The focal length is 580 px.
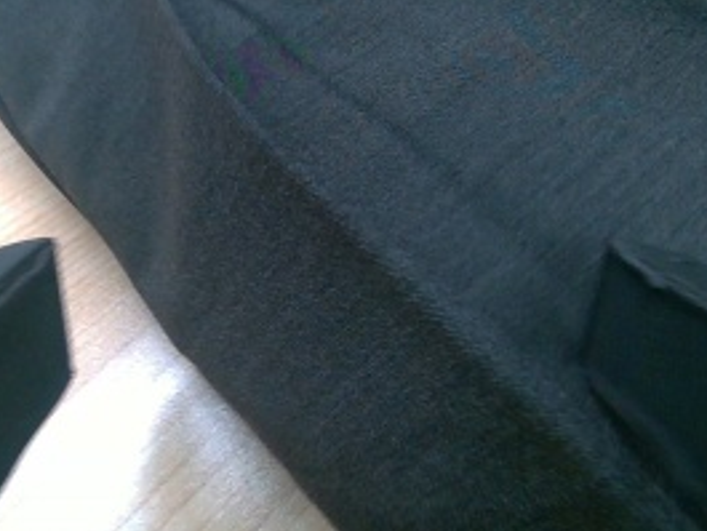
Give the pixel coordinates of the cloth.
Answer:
[420,220]

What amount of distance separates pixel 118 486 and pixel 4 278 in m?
0.07

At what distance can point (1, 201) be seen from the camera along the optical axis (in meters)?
0.15

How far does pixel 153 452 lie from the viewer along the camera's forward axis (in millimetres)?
127

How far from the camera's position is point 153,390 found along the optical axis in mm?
132

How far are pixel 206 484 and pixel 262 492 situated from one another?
0.01 m

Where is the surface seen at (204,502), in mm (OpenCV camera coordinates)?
(-33, 52, 123)

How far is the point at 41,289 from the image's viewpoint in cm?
8.1

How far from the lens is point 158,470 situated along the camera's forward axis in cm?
12.5

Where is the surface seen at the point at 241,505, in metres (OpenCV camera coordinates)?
(-0.025, 0.052, 0.124)

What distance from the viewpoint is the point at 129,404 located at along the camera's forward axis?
130 millimetres

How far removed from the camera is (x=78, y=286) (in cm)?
14.1

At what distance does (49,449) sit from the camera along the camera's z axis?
12.5cm
